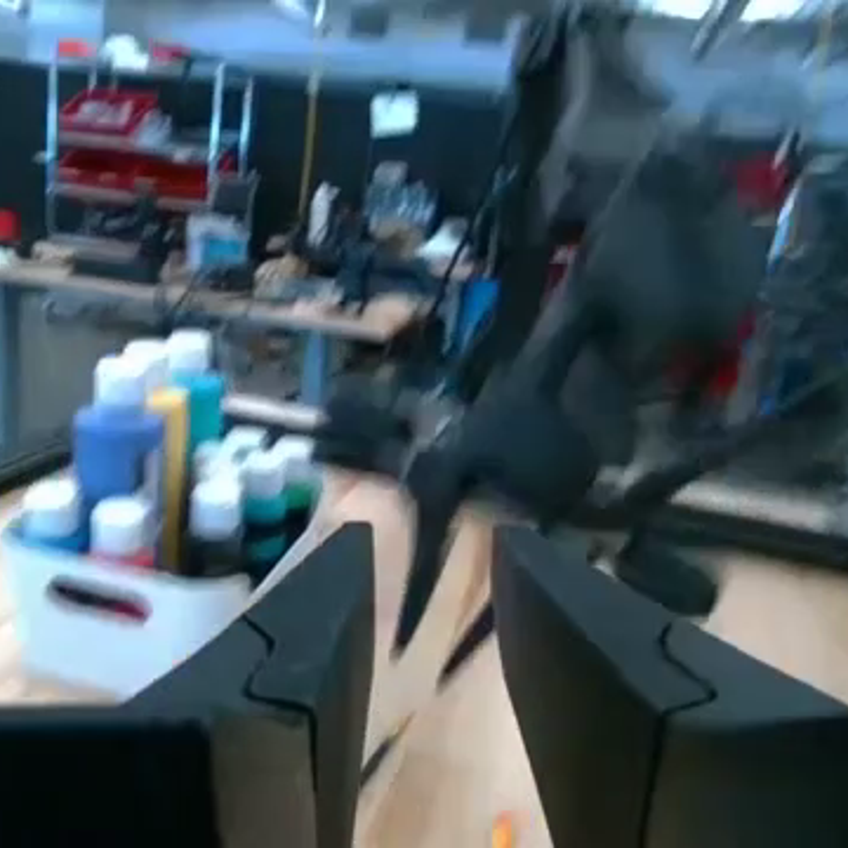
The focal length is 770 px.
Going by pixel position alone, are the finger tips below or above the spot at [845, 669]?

above

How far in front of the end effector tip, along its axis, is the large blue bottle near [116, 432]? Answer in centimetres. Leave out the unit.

28.6

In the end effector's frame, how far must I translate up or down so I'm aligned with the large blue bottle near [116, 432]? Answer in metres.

down: 0.084

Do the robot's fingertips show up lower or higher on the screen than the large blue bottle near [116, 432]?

lower

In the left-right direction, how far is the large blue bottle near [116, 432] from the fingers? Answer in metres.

left: 0.145

